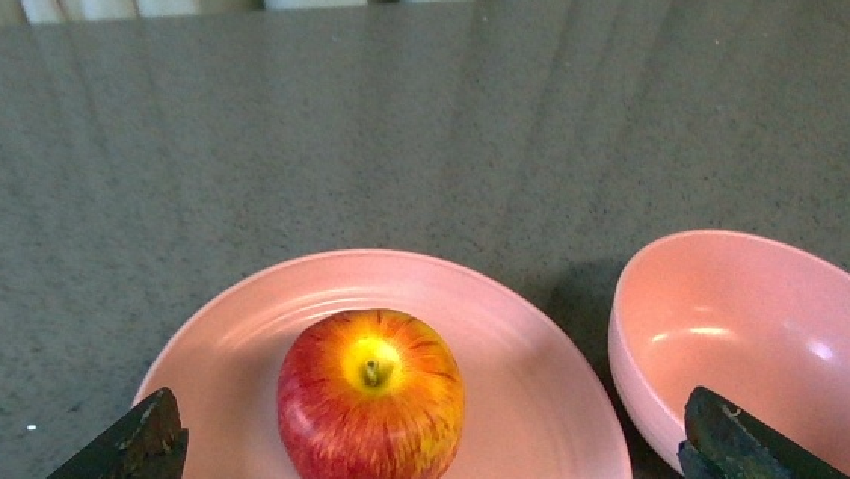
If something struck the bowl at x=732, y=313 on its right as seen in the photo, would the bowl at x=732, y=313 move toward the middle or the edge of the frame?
the middle
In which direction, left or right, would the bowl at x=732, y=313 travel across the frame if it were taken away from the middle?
right
